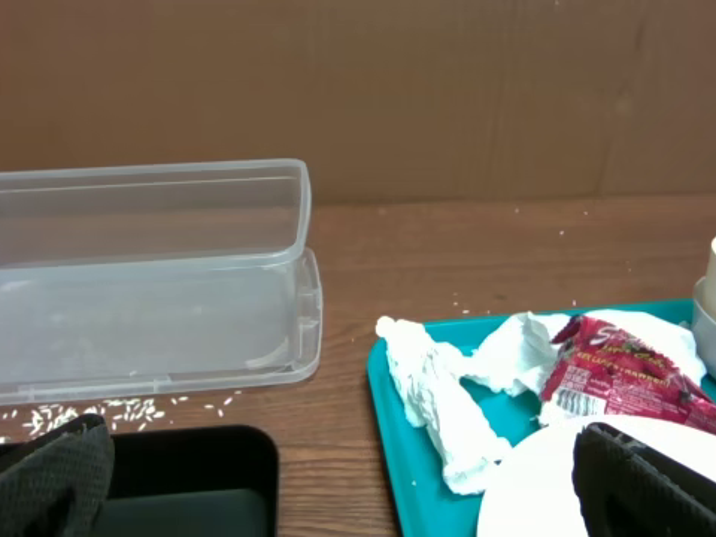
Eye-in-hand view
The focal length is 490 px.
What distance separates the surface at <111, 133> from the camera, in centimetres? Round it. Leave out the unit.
56
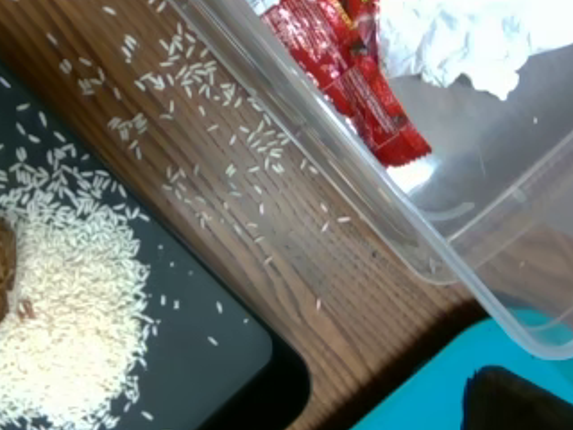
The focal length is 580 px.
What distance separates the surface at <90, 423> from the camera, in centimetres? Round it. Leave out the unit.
31
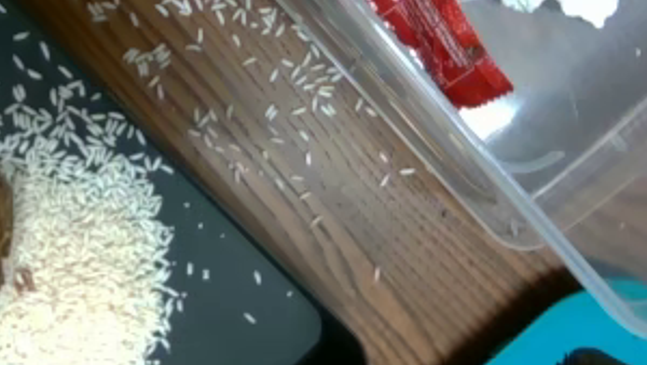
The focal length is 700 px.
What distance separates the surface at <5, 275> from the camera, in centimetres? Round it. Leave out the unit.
28
